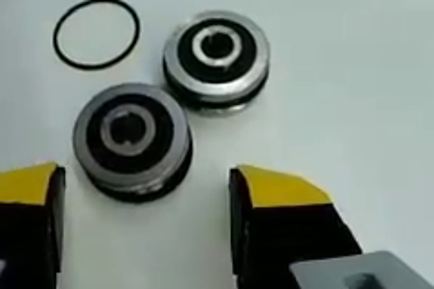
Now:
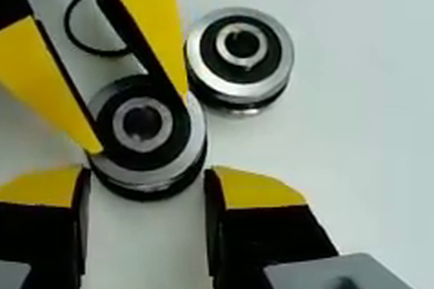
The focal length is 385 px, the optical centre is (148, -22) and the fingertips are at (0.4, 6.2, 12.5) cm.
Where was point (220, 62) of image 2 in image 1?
[198, 65]
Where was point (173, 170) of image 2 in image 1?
[160, 171]
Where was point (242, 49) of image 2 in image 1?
[217, 51]
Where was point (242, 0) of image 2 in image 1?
[215, 4]
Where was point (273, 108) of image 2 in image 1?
[253, 104]
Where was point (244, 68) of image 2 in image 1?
[221, 68]
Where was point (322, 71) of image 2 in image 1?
[302, 62]
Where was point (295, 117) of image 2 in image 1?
[278, 110]
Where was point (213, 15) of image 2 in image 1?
[188, 21]
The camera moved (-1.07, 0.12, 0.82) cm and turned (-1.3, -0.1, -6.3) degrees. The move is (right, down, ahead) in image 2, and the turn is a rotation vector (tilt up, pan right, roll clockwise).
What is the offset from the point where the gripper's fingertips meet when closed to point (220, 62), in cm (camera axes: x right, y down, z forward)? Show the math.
In image 1: (198, 65)
Lens distortion: small
Corrected for the turn = (198, 65) rotated by (1.3, 0.1, 6.3) degrees = (189, 61)
Disparity in x = 189 - 220 = -31 px
Pixels from centre = 189 - 148 = 41 px
Depth = (focal length * move right - pixels from centre * move ahead) / disparity = (385 * (-1.07) - 41 * 0.82) / (-31) = (-411.95 - 33.62) / (-31) = -445.57 / (-31) = 14.4 cm
Right of the camera = (x - centre x) * depth / focal length = (220 - 148) * 14.4 / 385 = 2.7 cm
Down from the camera = (y - centre y) * depth / focal length = (62 - (-22)) * 14.4 / 385 = 3.1 cm
From the fingertips = (right, down, depth) - fingertips = (2.7, 3.1, 14.4) - (0.4, 6.2, 12.5) = (2.3, -3.1, 1.9) cm
Between the fingers? no
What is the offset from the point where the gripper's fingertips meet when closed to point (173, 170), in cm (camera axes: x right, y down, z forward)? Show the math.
In image 1: (160, 171)
Lens distortion: too large to triangulate
Depth by eye: about 10.9 cm
Right of the camera: about 0.8 cm
Down from the camera: about 6.0 cm
From the fingertips = (right, down, depth) - fingertips = (0.8, 6.0, 10.9) - (0.4, 6.2, 12.5) = (0.4, -0.2, -1.6) cm
Between the fingers? yes
